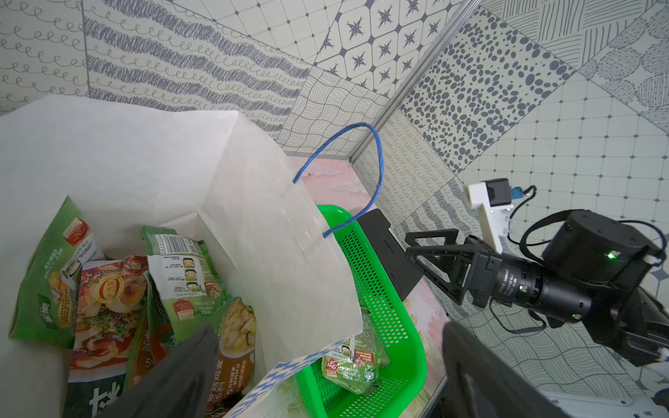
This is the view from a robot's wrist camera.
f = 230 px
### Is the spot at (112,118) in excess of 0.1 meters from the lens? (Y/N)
Y

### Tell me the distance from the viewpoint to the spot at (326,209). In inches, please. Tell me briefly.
The camera is separated from the spot at (326,209) by 22.0 inches.

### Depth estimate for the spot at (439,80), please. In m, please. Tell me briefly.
The spot at (439,80) appears at a camera distance of 0.774 meters.

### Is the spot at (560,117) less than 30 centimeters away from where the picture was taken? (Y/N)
N

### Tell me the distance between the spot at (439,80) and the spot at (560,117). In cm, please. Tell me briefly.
The spot at (560,117) lies at a distance from the spot at (439,80) of about 34.0 centimeters.

